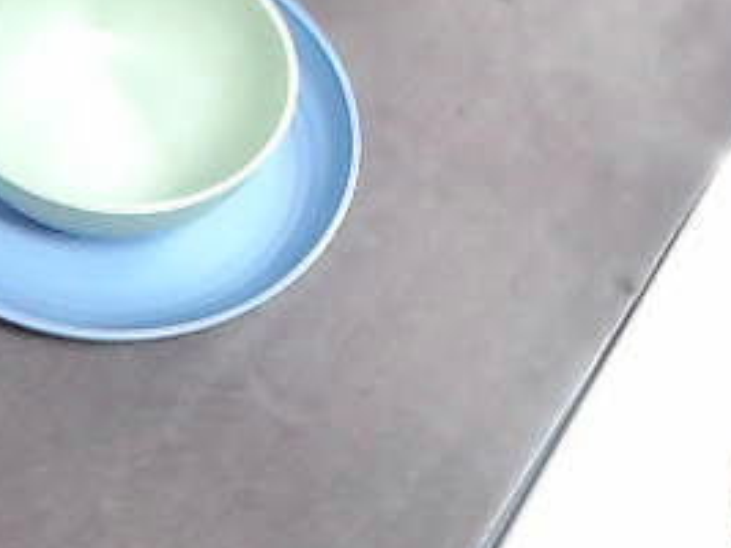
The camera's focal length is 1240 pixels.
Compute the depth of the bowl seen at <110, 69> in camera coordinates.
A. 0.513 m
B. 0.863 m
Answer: A
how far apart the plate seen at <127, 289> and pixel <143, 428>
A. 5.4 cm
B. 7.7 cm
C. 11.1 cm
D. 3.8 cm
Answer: A
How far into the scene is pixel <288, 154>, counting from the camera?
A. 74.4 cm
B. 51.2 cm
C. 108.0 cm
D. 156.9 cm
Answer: B
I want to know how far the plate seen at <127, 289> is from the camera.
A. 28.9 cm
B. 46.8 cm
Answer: B
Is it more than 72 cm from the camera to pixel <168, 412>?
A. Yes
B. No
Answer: B
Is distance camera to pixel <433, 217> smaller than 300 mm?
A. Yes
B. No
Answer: B
